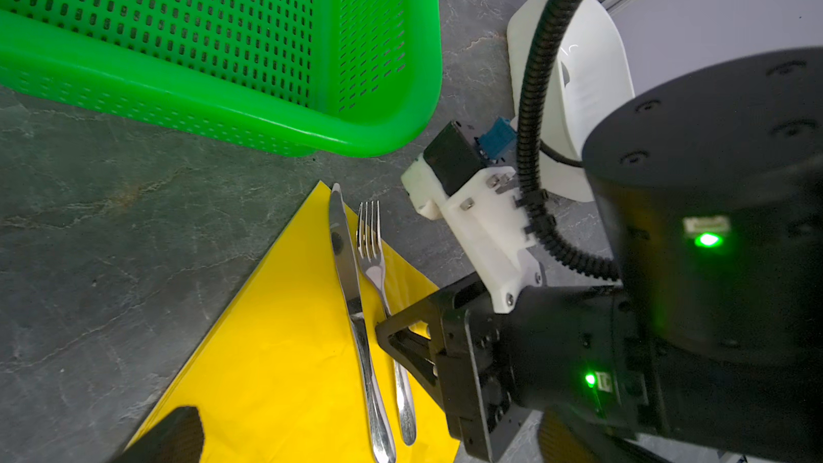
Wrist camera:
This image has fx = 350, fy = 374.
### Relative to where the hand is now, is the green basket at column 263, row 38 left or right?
left

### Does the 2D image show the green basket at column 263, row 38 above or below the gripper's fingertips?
above

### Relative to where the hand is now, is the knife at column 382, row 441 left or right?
right

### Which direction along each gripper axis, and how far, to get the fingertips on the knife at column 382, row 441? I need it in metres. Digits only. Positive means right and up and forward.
0.015, -0.138, 0.089

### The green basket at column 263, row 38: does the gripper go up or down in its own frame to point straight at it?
up

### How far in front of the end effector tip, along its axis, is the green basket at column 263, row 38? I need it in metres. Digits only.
0.224

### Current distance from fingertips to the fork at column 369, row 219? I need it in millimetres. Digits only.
189

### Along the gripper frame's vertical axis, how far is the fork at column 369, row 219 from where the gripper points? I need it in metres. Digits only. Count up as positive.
-0.027

